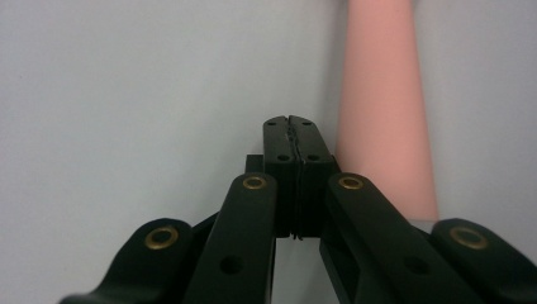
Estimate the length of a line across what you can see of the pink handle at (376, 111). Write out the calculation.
Physical span ≈ 2.7 cm
Endpoints: (340, 116), (423, 106)
Span in pixels = sqrt((423 - 340)^2 + (116 - 106)^2) = 84 px
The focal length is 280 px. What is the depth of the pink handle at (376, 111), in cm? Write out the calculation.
Distance = focal length * physical span / span in pixels = 280 * 2.7 / 84 = 9.0 cm
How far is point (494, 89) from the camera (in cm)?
10.5
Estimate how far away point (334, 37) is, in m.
0.12
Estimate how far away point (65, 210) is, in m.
0.12
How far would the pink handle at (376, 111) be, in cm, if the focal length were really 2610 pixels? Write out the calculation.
Distance = focal length * physical span / span in pixels = 2610 * 2.7 / 84 = 83.9 cm
